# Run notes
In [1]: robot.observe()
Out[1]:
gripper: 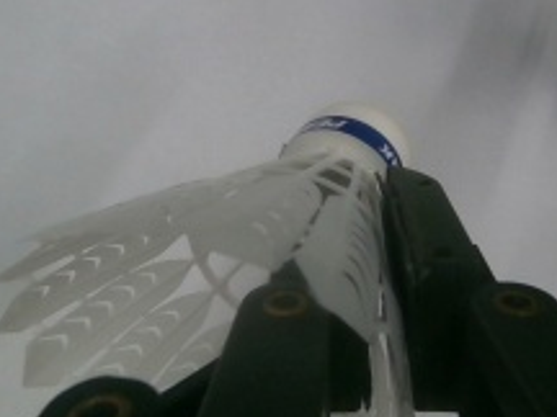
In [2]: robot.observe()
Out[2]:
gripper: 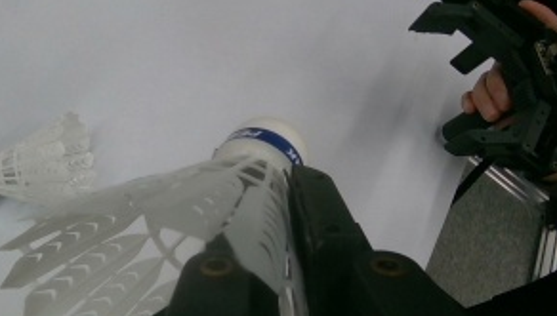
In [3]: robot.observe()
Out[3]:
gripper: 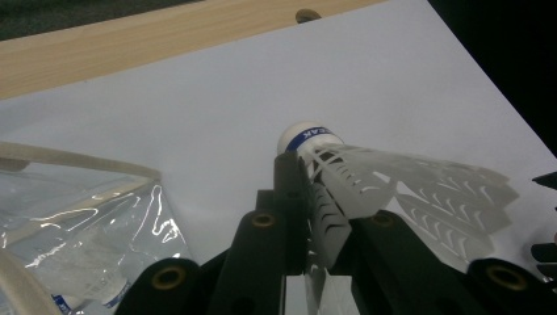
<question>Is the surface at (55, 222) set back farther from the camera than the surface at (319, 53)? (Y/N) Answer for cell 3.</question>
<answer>N</answer>
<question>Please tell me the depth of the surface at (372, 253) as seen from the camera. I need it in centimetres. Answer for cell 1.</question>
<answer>9</answer>
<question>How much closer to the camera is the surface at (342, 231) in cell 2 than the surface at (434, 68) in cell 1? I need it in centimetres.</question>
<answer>20</answer>
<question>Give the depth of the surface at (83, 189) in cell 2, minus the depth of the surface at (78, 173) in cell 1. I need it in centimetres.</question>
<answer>4</answer>
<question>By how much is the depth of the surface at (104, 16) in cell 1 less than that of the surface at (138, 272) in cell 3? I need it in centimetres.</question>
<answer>6</answer>
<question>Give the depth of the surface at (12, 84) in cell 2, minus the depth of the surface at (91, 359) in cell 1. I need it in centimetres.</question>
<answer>8</answer>
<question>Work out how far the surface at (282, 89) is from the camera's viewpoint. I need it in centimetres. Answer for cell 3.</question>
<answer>40</answer>
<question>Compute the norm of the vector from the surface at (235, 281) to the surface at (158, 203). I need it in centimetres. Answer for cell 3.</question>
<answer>29</answer>
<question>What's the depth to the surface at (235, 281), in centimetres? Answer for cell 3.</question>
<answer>5</answer>
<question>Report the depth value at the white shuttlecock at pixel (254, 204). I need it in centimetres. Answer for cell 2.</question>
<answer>10</answer>
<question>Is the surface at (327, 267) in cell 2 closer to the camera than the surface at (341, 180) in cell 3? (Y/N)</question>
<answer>Y</answer>
